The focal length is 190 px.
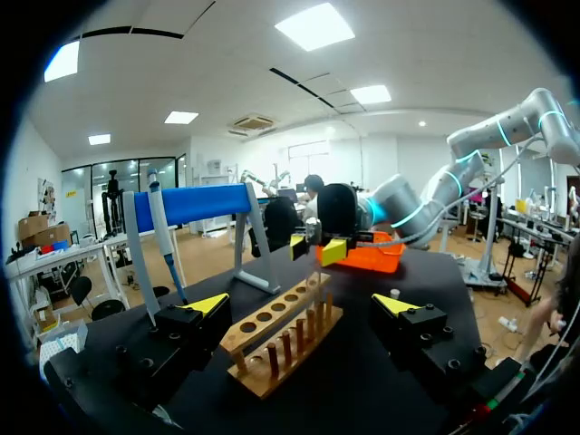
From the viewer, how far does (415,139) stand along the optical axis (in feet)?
13.322

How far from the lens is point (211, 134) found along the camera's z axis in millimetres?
4236

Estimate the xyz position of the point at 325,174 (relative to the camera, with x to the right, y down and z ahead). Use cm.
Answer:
(81.2, -162.8, 577.7)

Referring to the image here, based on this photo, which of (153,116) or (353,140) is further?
(353,140)

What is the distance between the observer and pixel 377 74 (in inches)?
74.07

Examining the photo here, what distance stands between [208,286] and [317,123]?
437.7cm

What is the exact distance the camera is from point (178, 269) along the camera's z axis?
2.354m

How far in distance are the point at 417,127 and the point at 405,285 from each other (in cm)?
474.7

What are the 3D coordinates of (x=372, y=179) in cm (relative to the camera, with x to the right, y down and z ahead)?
(201.7, -131.4, 499.3)

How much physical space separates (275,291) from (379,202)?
12.93 inches

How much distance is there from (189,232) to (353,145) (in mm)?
5216

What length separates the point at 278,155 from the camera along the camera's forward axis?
6.176m

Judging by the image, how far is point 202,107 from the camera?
8.596 feet

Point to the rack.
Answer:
(282, 335)

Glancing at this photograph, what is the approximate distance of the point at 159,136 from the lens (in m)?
3.369

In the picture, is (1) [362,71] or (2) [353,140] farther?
(2) [353,140]

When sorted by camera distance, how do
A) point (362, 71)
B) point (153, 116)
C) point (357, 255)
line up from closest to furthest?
1. point (357, 255)
2. point (362, 71)
3. point (153, 116)

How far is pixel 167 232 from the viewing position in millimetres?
250
